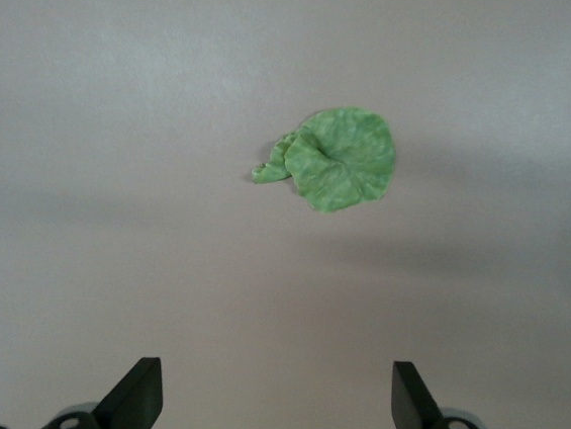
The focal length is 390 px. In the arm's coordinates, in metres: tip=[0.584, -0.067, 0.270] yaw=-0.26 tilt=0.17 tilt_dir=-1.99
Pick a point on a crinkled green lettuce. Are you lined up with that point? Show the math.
Crinkled green lettuce: pixel (338, 157)
Spot straight below the gripper: (299, 225)
Offset right in the picture ≈ 0.042 m
Offset up in the picture ≈ 0.073 m
Picture right, in the arm's axes = (cos(yaw), sin(yaw)) = (cos(-0.26), sin(-0.26)) = (0.966, -0.257)
Picture up, in the arm's axes = (-sin(yaw), cos(yaw)) = (0.257, 0.966)
Move = offset right × picture right + offset up × picture up = 0.042 × (0.966, -0.257) + 0.073 × (0.257, 0.966) = (0.059, 0.060) m
New position = tip + move = (0.584, -0.067) + (0.059, 0.060) = (0.643, -0.007) m
Length of the move = √(0.059² + 0.060²) = 0.084 m
Lined up (within 0.02 m)? 0.084 ≥ 0.02, so no
